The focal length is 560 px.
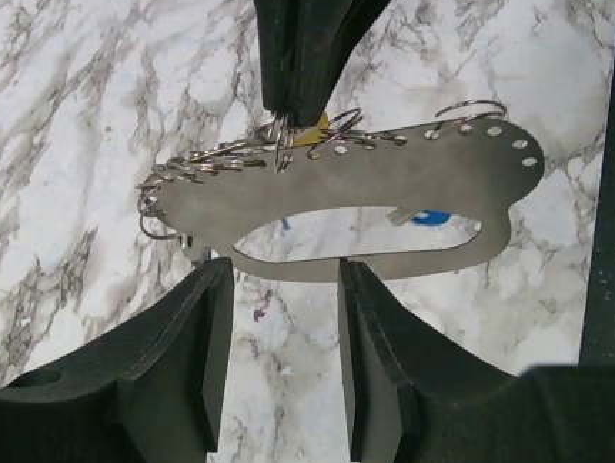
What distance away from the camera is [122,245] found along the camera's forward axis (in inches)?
18.07

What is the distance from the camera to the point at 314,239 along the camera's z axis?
418 millimetres

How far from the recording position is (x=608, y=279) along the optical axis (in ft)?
1.17

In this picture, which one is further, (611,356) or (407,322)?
(611,356)

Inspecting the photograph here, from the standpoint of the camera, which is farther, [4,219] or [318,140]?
[4,219]

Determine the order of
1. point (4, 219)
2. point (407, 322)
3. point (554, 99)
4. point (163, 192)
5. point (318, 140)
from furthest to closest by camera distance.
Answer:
point (4, 219) → point (554, 99) → point (163, 192) → point (318, 140) → point (407, 322)

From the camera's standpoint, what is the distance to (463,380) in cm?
7.2

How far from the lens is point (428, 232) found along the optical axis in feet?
1.31

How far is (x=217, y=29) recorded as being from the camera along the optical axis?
0.54m

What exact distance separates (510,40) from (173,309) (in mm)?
431

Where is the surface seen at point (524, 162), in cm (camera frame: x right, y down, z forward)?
(7.1, -2.3, 18.3)

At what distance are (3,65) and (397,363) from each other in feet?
2.16

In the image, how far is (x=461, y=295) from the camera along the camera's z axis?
37.4 centimetres

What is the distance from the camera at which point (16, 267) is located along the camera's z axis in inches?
18.73

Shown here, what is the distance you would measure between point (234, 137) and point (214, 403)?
37.4cm

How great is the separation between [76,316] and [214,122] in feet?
0.65

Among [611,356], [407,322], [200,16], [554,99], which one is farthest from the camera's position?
[200,16]

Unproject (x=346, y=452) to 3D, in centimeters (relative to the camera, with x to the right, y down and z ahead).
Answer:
(2.4, 13.6, 35.1)

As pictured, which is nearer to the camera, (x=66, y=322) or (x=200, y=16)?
(x=66, y=322)

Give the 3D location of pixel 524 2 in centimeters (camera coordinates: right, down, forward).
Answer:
(18.5, -19.5, 46.4)

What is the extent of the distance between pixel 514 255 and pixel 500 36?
0.641 ft

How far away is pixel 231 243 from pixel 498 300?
209mm

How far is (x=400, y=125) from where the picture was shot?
0.44 metres
